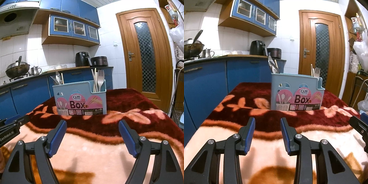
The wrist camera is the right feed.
How far do you reckon the blanket at (x=256, y=155) is from the point at (x=280, y=62), in inches? Just the number.
59.8

Give me the range from the camera to the blanket at (x=256, y=155). Measure in inches. Just the number.
4.6

Does the point at (x=204, y=60) sit beyond the 34 in mark from the camera? (Y/N)
N

closest to cam between the point at (x=268, y=37) and the light blue utensil box at (x=296, y=94)?
light blue utensil box at (x=296, y=94)

